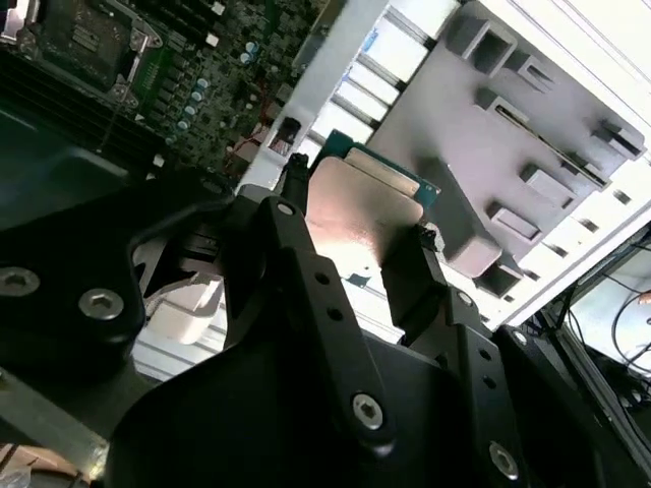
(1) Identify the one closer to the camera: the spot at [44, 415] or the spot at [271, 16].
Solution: Looks like the spot at [44, 415].
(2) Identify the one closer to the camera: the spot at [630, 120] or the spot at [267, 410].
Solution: Looks like the spot at [267, 410].
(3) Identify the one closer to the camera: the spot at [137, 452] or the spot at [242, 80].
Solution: Looks like the spot at [137, 452].
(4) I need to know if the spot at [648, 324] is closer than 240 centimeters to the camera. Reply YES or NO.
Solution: YES
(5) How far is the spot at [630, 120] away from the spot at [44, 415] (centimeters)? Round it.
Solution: Around 46 centimeters.
